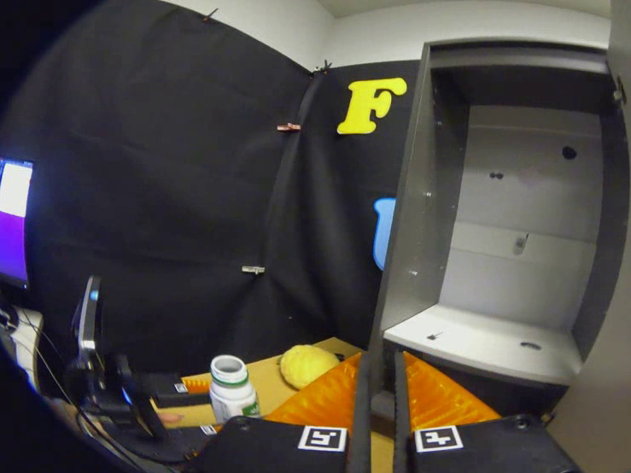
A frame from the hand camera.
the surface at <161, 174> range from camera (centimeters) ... 86.2
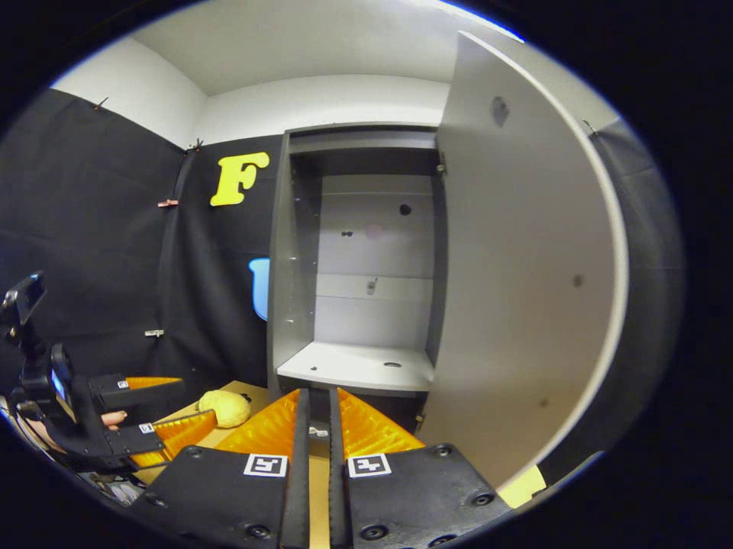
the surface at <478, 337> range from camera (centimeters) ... 28.6
